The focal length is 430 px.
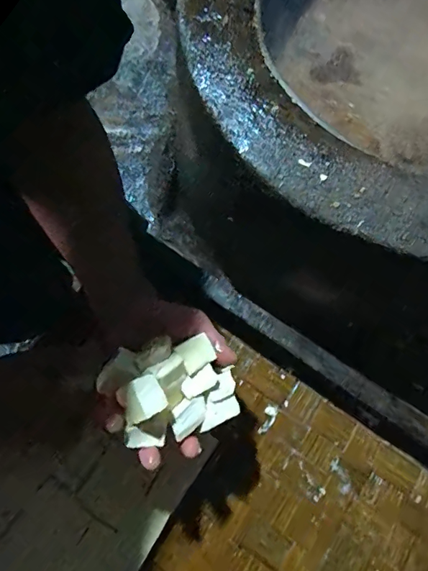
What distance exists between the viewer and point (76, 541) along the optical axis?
532 mm

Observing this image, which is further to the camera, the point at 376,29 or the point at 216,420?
the point at 376,29

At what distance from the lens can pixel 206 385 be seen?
42.6cm

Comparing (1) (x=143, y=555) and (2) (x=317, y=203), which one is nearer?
(1) (x=143, y=555)

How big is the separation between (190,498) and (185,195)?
0.91 meters

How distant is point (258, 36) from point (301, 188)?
303mm

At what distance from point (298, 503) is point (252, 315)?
0.710 feet

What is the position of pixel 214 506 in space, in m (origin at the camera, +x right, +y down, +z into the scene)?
(0.003, 0.245, 0.529)

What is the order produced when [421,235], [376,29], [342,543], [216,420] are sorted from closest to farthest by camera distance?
1. [216,420]
2. [342,543]
3. [421,235]
4. [376,29]

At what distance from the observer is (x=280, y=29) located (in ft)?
3.11

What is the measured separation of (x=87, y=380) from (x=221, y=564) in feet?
0.82

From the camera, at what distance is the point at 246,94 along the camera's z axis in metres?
0.65

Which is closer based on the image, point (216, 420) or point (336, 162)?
point (216, 420)

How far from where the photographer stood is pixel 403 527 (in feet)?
1.66

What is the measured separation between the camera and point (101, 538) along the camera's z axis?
52.3 cm

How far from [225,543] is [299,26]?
101.8 centimetres

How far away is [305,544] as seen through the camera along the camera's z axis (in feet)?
1.68

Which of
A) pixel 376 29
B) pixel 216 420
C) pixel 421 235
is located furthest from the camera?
pixel 376 29

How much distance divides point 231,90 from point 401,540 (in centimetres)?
64.2

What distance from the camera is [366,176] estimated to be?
61.9 centimetres

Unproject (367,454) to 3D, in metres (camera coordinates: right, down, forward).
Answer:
(0.183, 0.194, 0.523)

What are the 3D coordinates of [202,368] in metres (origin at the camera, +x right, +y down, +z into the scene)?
(-0.009, 0.075, 0.424)

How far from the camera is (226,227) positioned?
127.3 cm
